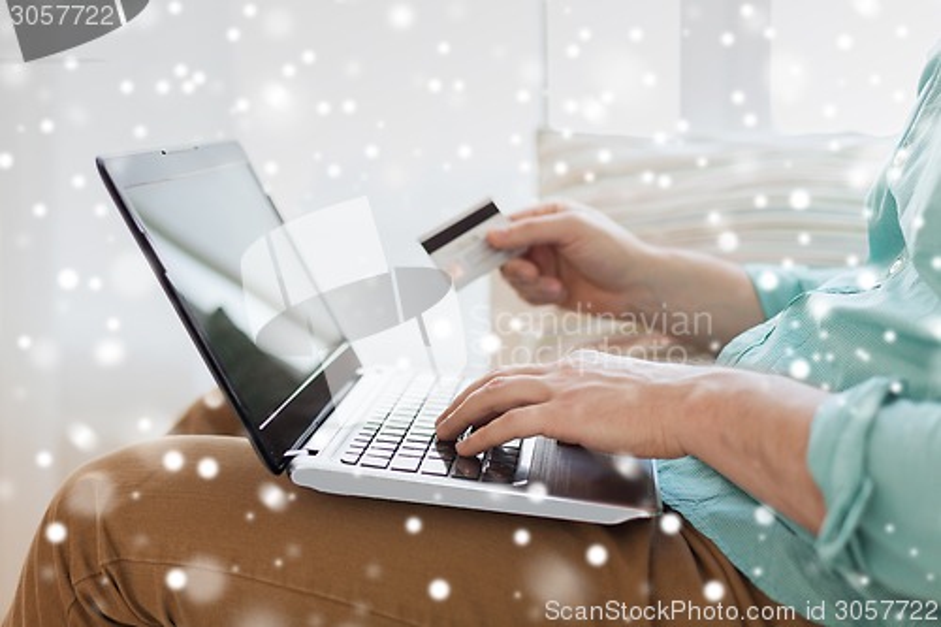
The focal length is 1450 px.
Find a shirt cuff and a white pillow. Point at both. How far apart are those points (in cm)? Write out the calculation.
Shirt cuff: at (844, 467), depth ≈ 78.8 cm
White pillow: at (699, 211), depth ≈ 141.4 cm
Offset across the image ≈ 18.4 cm
Depth offset = 141.4 - 78.8 = 62.6 cm
Straight-line distance = sqrt(offset across the image^2 + depth offset^2) = sqrt(18.4^2 + 62.6^2) = 65.2 cm
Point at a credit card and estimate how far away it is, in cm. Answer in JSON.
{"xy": [467, 245], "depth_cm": 118.0}
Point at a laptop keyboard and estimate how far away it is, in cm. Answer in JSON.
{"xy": [420, 441], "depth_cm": 95.2}
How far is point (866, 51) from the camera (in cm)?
161.1
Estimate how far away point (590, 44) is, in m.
1.723
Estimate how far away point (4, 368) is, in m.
1.400
